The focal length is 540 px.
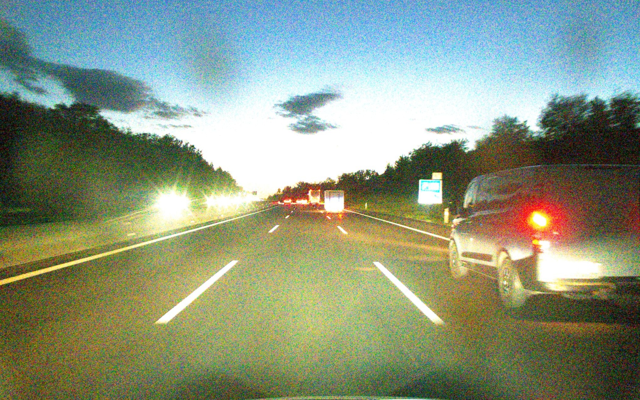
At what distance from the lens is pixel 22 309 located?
23.8ft

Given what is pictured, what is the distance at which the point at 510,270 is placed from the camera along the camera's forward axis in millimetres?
7987

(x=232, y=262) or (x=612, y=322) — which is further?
(x=232, y=262)

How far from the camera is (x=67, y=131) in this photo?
70.7 metres

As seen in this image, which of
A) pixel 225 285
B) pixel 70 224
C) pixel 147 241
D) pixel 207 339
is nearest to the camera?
pixel 207 339

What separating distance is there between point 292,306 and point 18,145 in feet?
174

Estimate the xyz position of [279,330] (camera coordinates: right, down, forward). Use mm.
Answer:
(-540, 1490, 6288)

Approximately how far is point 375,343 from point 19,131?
5613 cm

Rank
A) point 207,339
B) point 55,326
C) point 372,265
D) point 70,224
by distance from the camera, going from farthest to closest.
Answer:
point 70,224 → point 372,265 → point 55,326 → point 207,339

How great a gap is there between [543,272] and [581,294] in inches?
41.4

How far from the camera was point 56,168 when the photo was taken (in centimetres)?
6111

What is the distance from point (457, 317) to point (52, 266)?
8.92 m

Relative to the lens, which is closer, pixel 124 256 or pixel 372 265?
pixel 372 265

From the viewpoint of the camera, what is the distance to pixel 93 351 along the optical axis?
5.33 meters

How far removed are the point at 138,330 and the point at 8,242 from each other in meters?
7.73

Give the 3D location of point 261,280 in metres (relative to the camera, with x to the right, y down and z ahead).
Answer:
(-1.21, 1.50, 10.14)

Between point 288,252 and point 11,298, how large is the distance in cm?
802

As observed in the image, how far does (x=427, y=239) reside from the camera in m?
20.9

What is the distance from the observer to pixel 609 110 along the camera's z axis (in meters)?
38.3

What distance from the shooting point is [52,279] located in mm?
9922

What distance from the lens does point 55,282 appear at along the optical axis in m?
9.51

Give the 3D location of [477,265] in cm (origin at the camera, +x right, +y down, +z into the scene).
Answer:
(270, 116, 954)

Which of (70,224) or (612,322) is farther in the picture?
(70,224)
